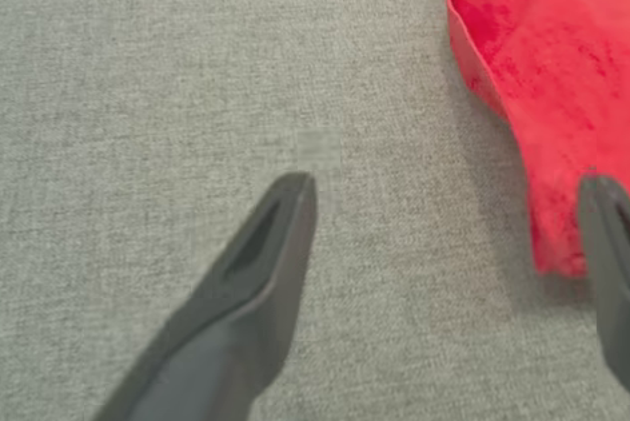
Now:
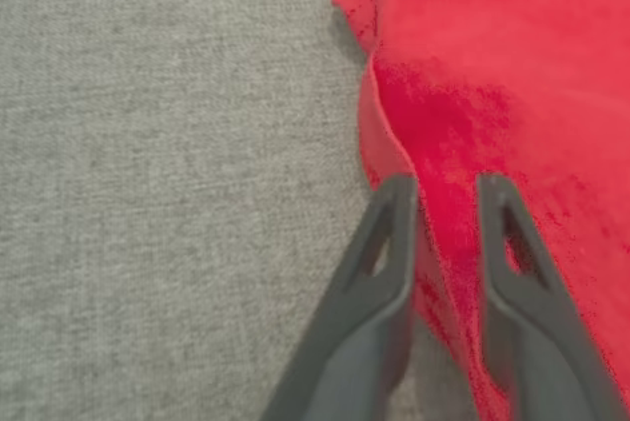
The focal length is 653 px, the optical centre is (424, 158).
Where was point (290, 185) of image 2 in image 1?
[416, 59]
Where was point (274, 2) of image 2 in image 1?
out of view
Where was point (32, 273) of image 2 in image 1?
[274, 96]
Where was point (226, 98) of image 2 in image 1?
[372, 15]
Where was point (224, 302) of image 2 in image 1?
[385, 112]
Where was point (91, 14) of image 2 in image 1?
out of view
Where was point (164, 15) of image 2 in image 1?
out of view
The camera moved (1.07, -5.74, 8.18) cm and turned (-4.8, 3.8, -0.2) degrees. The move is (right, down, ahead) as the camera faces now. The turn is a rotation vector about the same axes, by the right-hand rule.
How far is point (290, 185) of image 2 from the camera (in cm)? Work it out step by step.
Match in image 1: (416, 59)
Lens distortion: small
Corrected for the turn = (416, 59) rotated by (4.8, -3.8, 0.2) degrees = (373, 2)
Disparity in y = 2 - 185 = -183 px
Pixels from centre = 2 - 158 = -156 px
Depth = (focal length * move down - pixels from centre * move ahead) / disparity = (653 * (-5.74) - (-156) * 8.18) / (-183) = (-3748.22 - (-1276.08)) / (-183) = -2472.14 / (-183) = 13.5 cm
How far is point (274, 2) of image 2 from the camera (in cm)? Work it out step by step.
Match in image 1: out of view, so can't triangulate
Depth ≈ 16.7 cm
